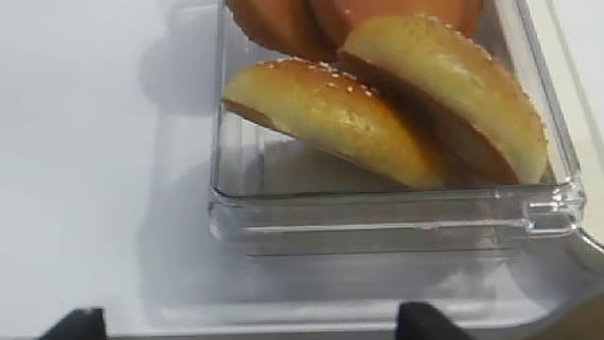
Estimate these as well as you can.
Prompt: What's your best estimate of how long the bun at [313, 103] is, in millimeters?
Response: Best guess, 82 mm.

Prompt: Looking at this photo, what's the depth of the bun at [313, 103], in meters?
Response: About 0.241 m from the camera.

